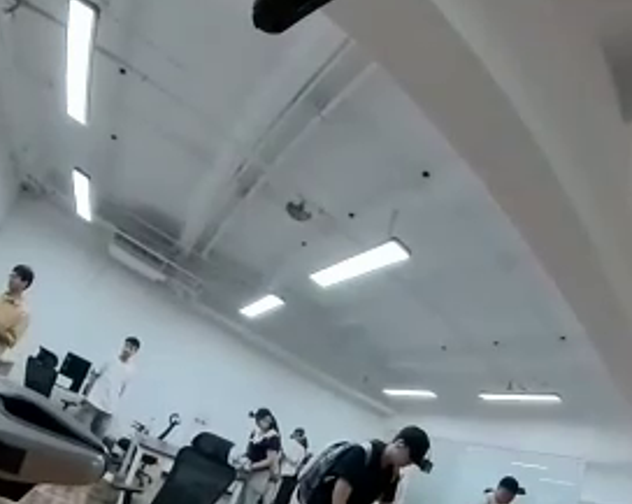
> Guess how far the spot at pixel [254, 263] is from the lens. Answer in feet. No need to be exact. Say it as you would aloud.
Seventeen feet
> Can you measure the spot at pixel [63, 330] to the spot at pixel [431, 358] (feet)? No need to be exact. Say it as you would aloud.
Twenty feet
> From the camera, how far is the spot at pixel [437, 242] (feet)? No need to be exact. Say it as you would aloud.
Twelve feet
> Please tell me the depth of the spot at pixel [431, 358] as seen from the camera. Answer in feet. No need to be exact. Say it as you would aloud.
Nineteen feet
